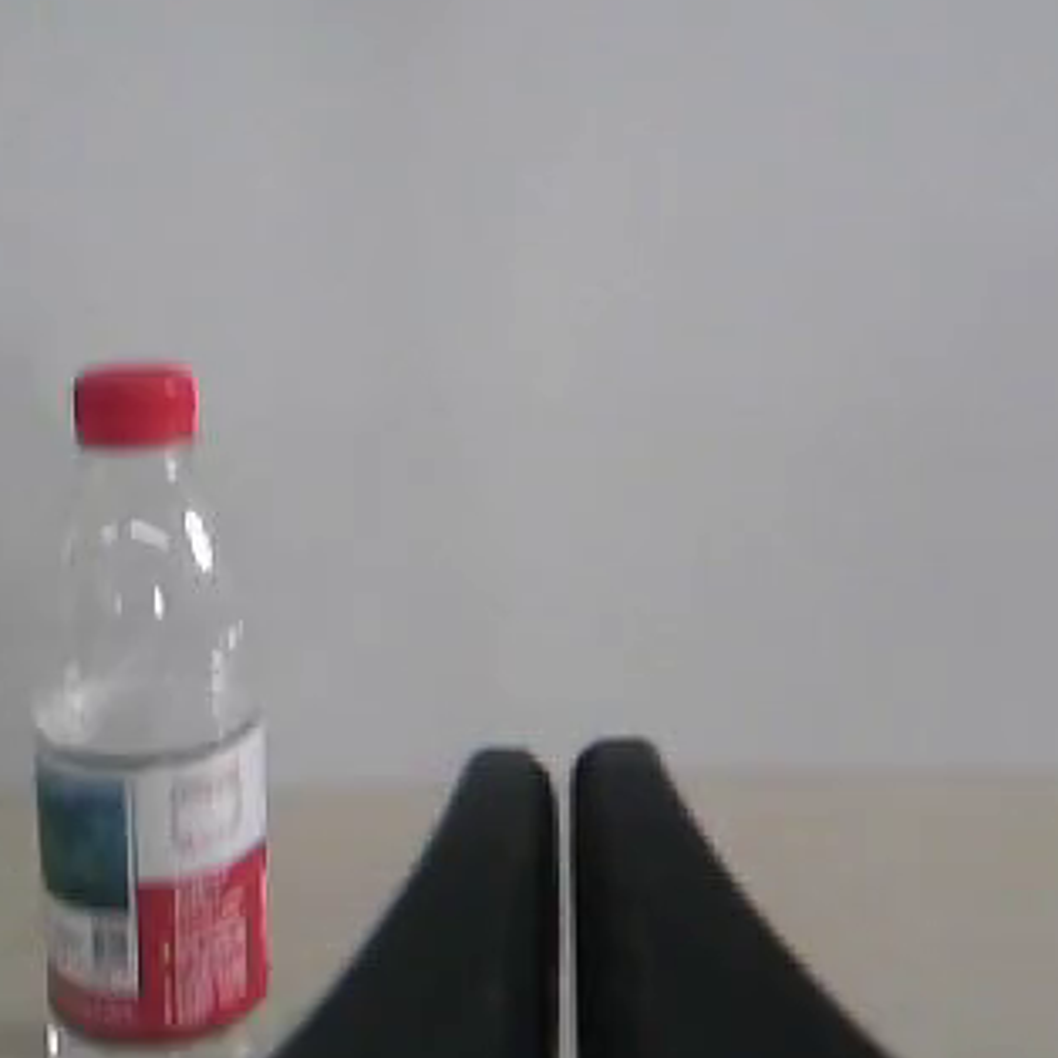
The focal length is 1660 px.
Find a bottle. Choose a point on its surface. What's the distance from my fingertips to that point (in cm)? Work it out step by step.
Where the fingertips would meet: pixel (586, 874), depth ≈ 12.0 cm
Bottle: pixel (153, 806), depth ≈ 44.2 cm
Ahead = object depth - fingertip depth = 44.2 - 12.0 = 32.2 cm
Right of the fingertips ≈ -11.1 cm
Down from the fingertips ≈ 7.2 cm
Straight-line distance = sqrt(ahead^2 + right^2 + down^2) = sqrt(32.2^2 + (-11.1)^2 + 7.2^2) = 34.8 cm
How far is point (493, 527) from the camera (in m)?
0.659
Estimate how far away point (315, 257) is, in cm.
61.4
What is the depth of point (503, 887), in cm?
9.4
